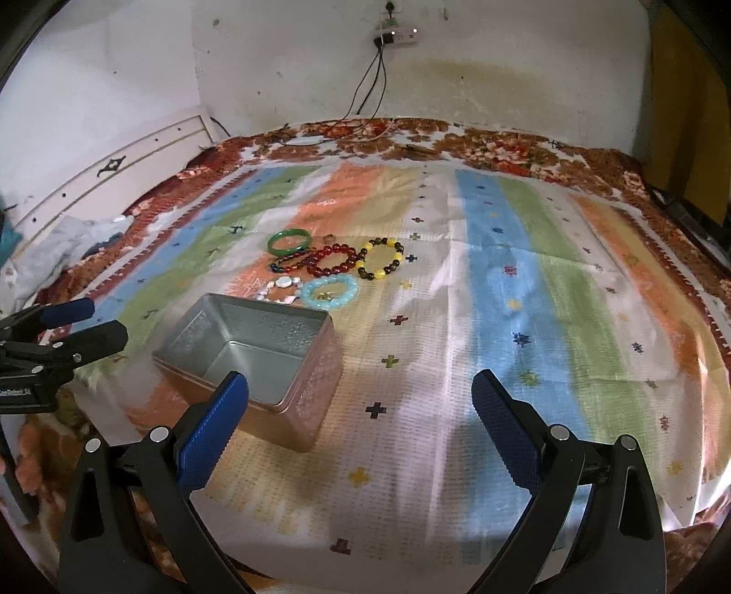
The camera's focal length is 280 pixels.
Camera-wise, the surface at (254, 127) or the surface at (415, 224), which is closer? the surface at (415, 224)
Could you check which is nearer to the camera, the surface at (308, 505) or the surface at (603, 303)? the surface at (308, 505)
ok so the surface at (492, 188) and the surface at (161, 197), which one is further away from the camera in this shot the surface at (161, 197)
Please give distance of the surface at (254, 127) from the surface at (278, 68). 31.7 cm
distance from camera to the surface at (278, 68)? 86.3 cm
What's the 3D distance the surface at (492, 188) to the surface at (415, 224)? 30.6 cm
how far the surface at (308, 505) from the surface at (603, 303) 42.7 cm
